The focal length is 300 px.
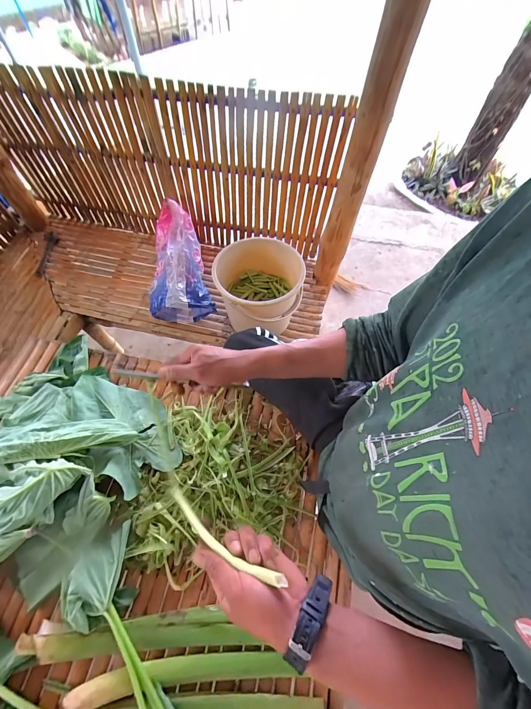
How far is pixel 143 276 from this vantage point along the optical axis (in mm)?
1363

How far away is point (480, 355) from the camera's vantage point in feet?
0.734

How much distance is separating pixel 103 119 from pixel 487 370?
1417mm

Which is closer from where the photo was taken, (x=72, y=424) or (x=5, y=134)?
(x=72, y=424)

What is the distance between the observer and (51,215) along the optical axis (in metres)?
1.473

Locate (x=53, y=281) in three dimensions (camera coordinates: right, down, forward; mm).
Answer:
(-932, -320, 1300)

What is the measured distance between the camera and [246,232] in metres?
1.378

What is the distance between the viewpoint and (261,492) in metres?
0.603

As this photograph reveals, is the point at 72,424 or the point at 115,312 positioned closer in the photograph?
the point at 72,424

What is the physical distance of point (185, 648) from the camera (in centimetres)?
49.6

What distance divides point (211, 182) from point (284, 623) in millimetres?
1329

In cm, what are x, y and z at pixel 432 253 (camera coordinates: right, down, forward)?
(115.4, -69.7, 204.2)

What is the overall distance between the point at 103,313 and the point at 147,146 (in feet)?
2.210

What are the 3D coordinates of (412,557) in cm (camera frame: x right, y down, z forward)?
(14.1, 19.5, 28.4)

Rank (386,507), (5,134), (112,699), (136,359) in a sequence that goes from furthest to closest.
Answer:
1. (5,134)
2. (136,359)
3. (112,699)
4. (386,507)

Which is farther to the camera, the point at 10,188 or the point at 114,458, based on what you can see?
the point at 10,188

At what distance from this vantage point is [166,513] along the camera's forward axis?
56.7cm

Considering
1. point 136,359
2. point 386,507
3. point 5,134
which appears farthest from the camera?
point 5,134

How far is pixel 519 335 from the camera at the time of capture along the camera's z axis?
0.668 ft

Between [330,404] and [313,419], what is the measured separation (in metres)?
0.064

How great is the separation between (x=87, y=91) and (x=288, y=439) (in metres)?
1.309

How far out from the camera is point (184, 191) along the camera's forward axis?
4.012ft

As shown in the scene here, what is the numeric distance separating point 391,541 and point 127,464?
1.728ft
